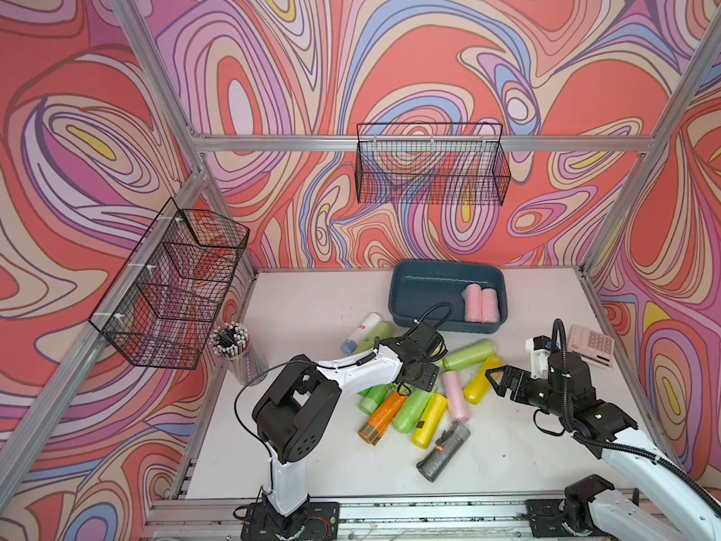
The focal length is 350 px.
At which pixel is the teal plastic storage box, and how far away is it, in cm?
(412, 282), 118.2 cm
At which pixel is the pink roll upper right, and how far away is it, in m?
(472, 294), 1.096 m
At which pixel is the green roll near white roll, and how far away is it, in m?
(381, 330), 1.000 m
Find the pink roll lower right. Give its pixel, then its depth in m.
(490, 311), 1.066 m
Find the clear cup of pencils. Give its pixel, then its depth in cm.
(231, 340), 87.1 cm
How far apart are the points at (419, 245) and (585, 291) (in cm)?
58.3
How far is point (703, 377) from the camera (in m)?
0.783
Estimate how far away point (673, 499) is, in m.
0.466
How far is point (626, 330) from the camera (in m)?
1.061
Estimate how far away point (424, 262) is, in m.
1.233
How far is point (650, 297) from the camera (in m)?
0.947
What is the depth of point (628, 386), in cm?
95.2
